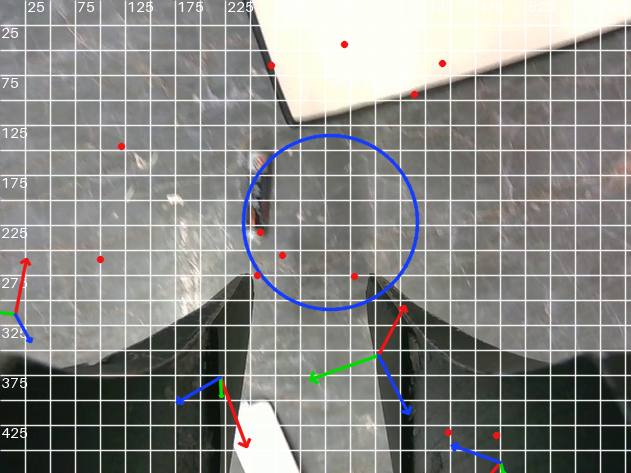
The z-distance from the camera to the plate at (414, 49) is 6.8 inches.
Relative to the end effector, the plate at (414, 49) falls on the right.
